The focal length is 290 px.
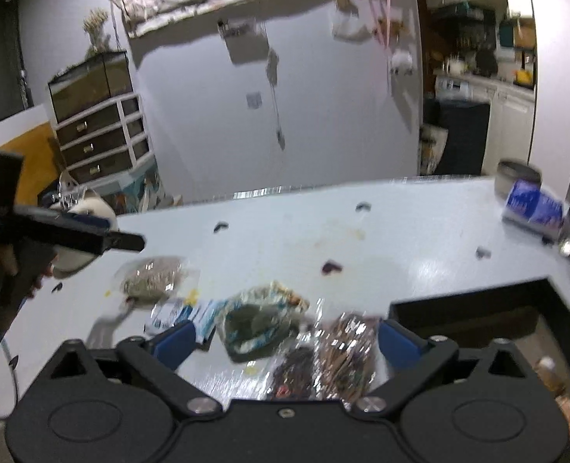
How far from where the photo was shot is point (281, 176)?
3.995 ft

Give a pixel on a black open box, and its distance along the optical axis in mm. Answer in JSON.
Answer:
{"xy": [477, 311], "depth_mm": 238}

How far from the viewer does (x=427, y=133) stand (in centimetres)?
114.7

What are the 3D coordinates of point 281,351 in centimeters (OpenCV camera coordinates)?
(-0.4, 12.7, 28.8)

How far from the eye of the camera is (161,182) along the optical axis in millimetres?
1230

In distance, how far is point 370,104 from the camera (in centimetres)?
104.6

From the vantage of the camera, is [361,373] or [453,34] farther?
[453,34]

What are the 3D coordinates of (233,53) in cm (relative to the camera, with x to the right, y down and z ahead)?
(-19.6, -68.5, 94.4)

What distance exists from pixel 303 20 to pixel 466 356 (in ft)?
3.78

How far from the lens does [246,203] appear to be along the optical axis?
0.59m

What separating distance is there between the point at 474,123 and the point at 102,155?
1617 mm

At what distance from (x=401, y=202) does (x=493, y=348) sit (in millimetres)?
475

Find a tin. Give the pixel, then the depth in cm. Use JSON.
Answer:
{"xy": [516, 176], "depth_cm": 43.8}

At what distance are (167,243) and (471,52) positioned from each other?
3362 millimetres

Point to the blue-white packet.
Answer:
(178, 315)

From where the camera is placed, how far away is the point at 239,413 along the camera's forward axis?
5.0cm

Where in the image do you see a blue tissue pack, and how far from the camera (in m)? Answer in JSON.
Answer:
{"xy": [531, 208], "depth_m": 0.366}

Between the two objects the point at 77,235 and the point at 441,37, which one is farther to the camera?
the point at 441,37

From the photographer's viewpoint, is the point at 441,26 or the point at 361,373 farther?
the point at 441,26

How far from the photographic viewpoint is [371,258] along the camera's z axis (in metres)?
0.39

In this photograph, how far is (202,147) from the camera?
3.794 ft
